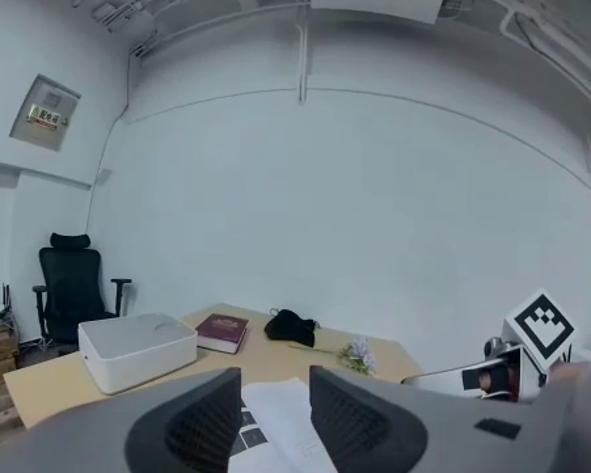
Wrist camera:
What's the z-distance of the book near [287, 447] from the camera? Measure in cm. 20.8 centimetres
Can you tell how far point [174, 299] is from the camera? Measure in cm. 109.0 centimetres
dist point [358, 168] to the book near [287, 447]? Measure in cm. 113.5 centimetres
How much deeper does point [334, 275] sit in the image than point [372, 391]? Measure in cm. 92.3 centimetres
